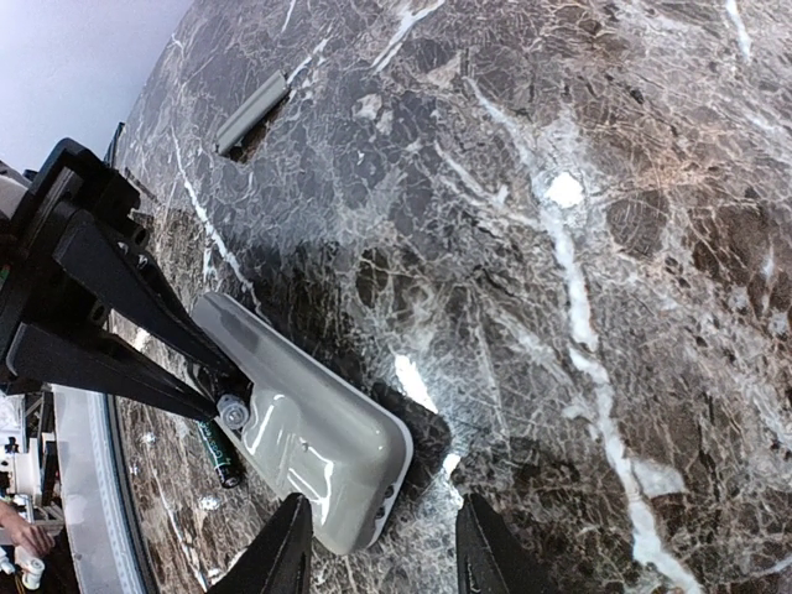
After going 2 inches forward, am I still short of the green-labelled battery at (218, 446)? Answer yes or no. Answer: Yes
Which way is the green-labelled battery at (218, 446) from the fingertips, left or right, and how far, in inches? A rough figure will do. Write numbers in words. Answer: Three inches to the left
